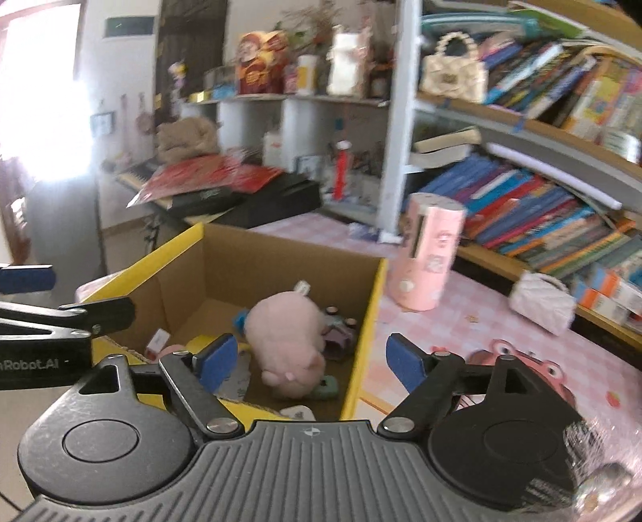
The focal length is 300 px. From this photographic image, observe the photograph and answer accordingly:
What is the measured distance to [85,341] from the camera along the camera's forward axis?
86 mm

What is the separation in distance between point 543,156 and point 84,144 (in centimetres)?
269.0

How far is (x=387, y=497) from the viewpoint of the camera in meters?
0.037

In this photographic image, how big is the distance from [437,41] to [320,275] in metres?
0.560

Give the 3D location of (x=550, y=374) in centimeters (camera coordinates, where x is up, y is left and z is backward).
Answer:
(-15.3, -34.3, -30.4)

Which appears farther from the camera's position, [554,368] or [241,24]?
[241,24]

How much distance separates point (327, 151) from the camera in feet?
3.195

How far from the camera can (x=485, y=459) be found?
41 mm

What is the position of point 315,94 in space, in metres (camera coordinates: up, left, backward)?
(0.492, -0.017, -0.758)

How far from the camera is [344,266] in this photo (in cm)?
32.7

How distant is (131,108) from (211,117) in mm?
1378

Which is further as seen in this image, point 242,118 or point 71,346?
point 242,118

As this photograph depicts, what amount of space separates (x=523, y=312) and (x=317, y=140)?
0.797m

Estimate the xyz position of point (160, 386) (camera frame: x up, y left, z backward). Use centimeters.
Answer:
(-3.8, 4.7, -8.0)

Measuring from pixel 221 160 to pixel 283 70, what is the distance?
36.4 cm

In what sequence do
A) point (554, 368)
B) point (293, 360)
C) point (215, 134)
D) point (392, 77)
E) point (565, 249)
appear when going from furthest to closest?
point (215, 134) > point (392, 77) > point (565, 249) > point (554, 368) > point (293, 360)

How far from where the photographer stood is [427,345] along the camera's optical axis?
36.1 centimetres

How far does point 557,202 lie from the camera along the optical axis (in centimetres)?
42.1

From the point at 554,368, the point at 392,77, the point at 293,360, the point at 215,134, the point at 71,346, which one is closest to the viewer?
the point at 71,346

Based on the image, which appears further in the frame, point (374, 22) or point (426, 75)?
point (374, 22)

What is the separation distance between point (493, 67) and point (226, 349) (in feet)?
2.107

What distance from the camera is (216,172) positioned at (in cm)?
82.8

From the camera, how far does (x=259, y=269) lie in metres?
0.364
